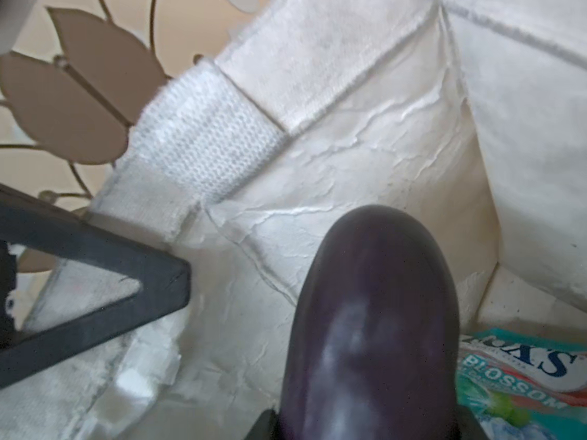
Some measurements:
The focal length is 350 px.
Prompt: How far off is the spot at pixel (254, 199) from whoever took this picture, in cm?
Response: 13.5 centimetres

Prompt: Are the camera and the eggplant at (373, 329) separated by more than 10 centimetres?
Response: No

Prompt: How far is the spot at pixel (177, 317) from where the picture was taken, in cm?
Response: 14.1 centimetres

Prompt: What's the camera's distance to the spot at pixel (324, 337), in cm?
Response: 7.3 centimetres

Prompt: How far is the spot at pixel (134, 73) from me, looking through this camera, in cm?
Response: 45.1 centimetres

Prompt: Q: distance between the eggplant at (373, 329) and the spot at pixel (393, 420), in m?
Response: 0.017 metres

